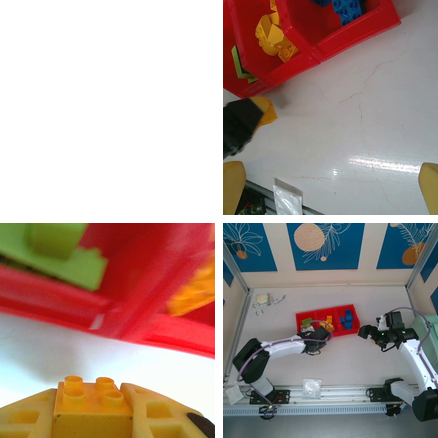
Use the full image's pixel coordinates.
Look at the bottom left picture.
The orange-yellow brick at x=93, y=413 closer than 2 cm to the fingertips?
no

